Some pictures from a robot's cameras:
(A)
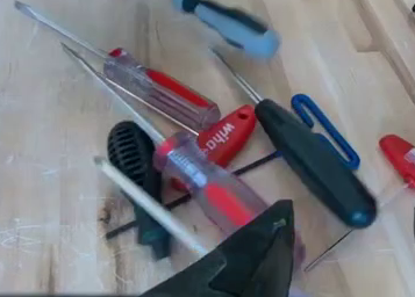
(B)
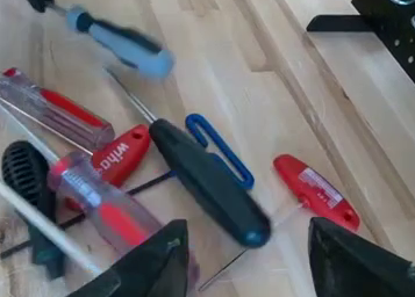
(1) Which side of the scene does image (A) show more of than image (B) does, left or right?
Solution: left
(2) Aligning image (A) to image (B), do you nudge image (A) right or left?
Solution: left
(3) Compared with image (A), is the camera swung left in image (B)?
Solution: no
